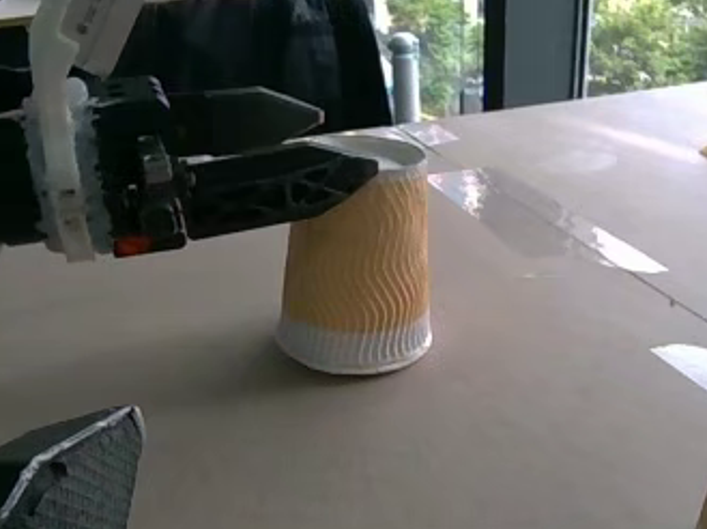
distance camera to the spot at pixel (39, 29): 28.7 centimeters
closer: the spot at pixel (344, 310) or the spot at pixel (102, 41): The spot at pixel (102, 41)
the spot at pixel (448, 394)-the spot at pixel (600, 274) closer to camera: The spot at pixel (448, 394)
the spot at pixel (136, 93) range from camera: 31.6 centimeters
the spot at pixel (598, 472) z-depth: 29.8 centimeters
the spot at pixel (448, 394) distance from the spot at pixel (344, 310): 5.5 centimeters
